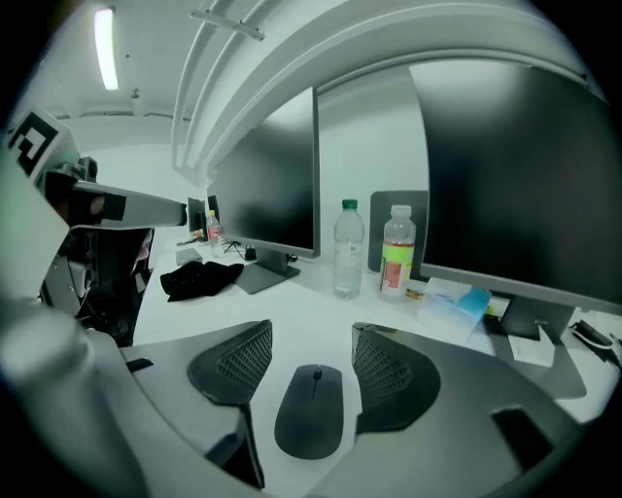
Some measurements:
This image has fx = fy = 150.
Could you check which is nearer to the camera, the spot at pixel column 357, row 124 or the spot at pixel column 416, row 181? spot at pixel column 416, row 181
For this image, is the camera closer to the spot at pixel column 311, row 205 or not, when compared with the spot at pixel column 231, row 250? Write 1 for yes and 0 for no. 1
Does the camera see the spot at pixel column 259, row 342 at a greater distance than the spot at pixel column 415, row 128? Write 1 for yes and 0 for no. 0
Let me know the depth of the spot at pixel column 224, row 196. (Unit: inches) 19.6
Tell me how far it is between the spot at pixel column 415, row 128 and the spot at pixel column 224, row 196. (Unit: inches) 32.4
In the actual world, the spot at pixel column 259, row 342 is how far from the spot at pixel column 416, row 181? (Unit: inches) 27.7
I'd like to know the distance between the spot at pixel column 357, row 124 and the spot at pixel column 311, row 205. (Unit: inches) 27.1
